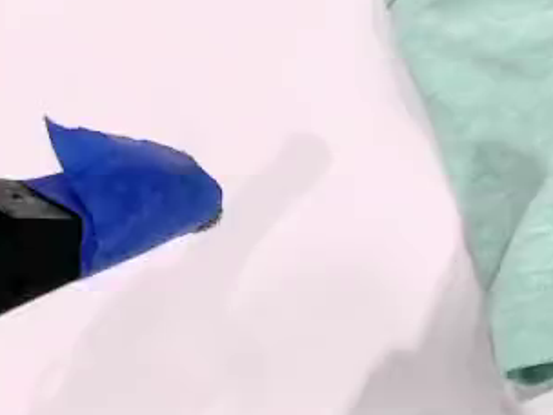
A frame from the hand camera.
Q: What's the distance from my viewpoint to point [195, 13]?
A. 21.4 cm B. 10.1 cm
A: A. 21.4 cm
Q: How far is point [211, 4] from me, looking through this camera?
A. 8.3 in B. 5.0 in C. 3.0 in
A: A. 8.3 in
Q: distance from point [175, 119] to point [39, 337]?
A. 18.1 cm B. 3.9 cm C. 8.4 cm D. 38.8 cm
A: C. 8.4 cm
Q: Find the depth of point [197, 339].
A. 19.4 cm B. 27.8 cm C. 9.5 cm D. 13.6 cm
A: A. 19.4 cm
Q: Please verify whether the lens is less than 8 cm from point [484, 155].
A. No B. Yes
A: A. No
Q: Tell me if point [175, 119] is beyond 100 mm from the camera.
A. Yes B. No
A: A. Yes
